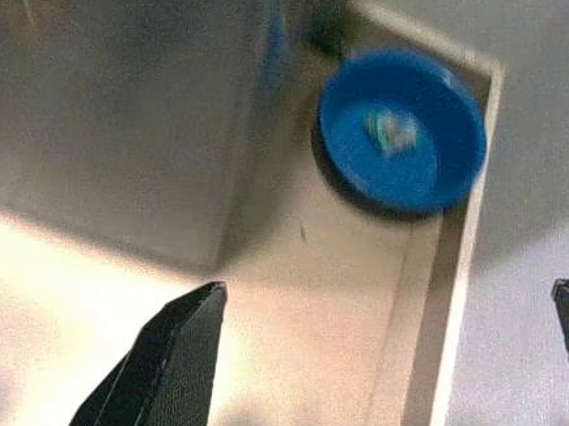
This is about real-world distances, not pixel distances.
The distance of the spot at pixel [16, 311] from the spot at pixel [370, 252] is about 0.515 metres.
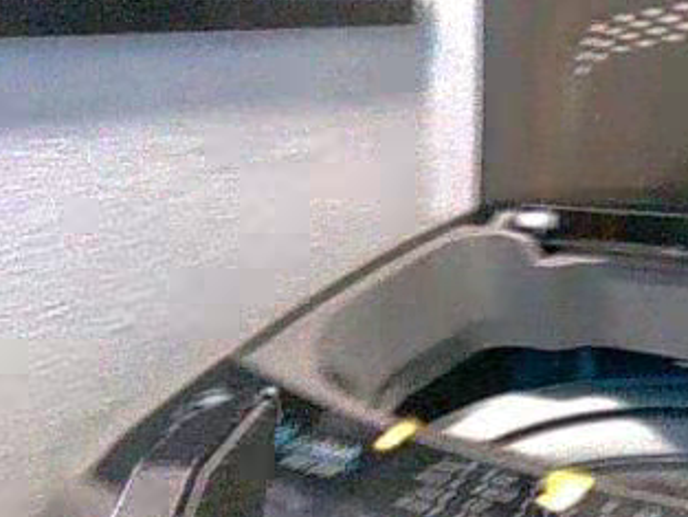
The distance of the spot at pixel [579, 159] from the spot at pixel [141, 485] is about 0.571 metres.
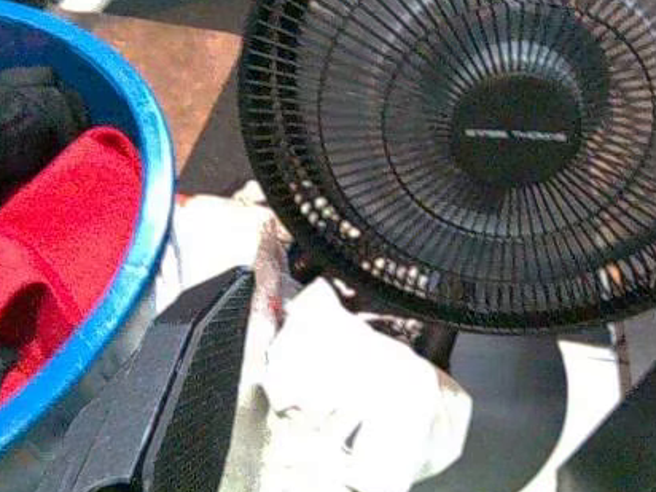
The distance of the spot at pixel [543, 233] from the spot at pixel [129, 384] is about 0.372 metres.
